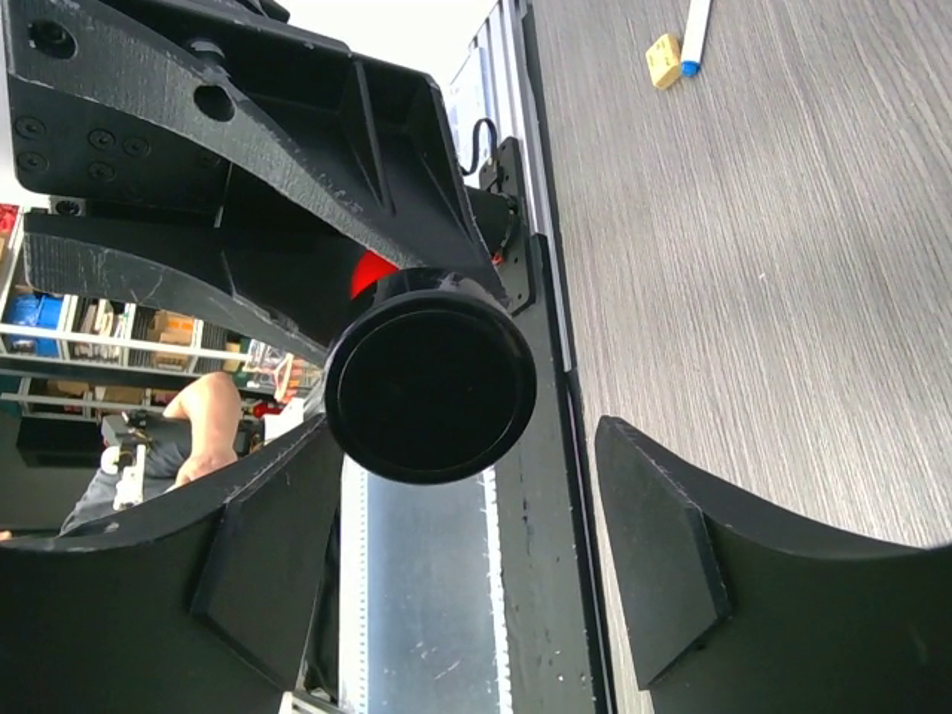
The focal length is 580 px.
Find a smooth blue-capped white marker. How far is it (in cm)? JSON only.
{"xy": [692, 48], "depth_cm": 40.9}
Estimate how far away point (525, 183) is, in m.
0.594
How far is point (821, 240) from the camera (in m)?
0.318
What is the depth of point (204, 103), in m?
0.133
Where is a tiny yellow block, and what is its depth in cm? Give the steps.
Pixel: (662, 55)
Edges: (661, 38), (665, 87)
Apparent size = sqrt((665 - 661)^2 + (87 - 38)^2) = 49 px
Real size ≈ 3.6 cm
Distance from the camera = focal length * real size / apparent size = 580 * 3.6 / 49 = 42.6 cm
